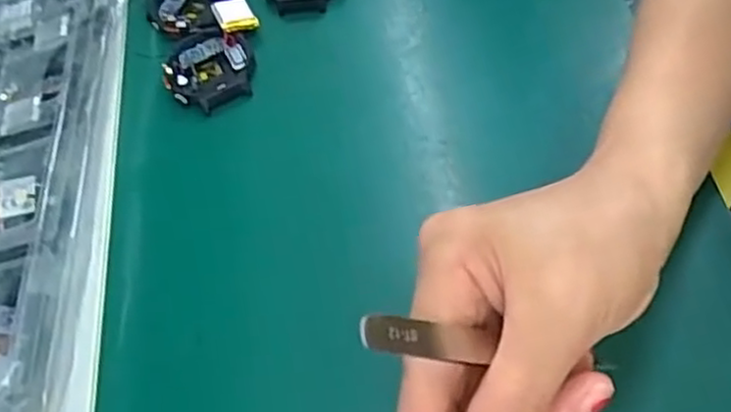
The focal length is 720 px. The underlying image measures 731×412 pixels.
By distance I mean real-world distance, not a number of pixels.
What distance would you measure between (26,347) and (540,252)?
0.770 feet

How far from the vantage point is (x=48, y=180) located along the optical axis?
14.56 inches

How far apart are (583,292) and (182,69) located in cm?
27.6

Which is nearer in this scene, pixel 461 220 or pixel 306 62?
pixel 461 220

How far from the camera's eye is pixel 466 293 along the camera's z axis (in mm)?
214

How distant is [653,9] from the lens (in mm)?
304

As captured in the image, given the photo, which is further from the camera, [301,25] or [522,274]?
[301,25]

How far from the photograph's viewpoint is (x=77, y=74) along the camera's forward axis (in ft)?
1.344

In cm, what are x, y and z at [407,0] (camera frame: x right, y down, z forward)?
(2.5, -11.9, 41.2)

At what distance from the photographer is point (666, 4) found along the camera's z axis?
0.300m

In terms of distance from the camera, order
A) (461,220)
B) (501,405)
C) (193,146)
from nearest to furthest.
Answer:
(501,405)
(461,220)
(193,146)

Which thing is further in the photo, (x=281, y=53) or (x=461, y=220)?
(x=281, y=53)

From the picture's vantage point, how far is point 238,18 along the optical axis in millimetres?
405

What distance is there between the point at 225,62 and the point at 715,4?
0.253 meters

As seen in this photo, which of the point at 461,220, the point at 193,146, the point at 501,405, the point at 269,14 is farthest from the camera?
the point at 269,14

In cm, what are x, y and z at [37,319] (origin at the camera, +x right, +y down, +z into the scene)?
(-14.8, 5.1, 33.9)

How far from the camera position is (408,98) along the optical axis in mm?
375

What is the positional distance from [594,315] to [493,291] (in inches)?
1.17

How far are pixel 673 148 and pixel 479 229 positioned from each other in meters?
0.079

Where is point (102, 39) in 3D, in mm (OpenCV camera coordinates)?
(-154, -98, 428)

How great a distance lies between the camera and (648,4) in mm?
309

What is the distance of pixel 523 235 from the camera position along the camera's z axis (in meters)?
0.217

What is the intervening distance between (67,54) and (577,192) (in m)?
0.307
